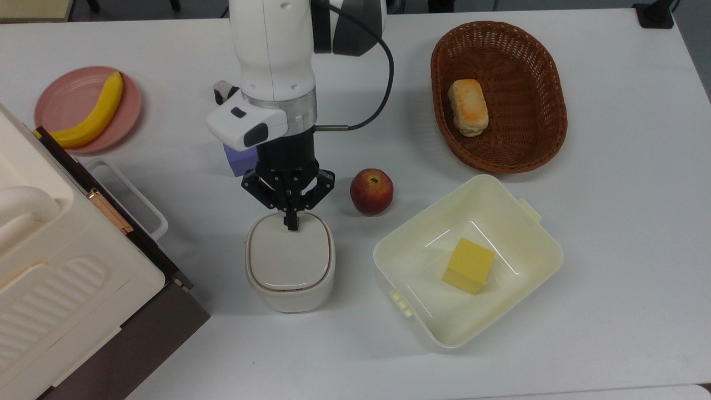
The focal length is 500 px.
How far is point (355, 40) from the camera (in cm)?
59.2
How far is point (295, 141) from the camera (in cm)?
59.6
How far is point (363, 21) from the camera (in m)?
0.573
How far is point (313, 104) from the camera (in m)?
0.582
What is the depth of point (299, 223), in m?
0.718
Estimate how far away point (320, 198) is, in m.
0.679
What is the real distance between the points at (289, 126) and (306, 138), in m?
0.039
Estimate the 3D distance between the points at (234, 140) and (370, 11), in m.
0.217
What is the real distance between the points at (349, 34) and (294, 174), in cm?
19.0
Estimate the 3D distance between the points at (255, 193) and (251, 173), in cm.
2.8
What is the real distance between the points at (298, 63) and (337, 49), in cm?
9.6
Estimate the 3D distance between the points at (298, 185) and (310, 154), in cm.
5.2
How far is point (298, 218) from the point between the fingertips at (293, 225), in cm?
2.5
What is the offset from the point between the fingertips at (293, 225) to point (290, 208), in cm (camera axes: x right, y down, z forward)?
-0.1, -2.6, -2.6
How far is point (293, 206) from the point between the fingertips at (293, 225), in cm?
5.1
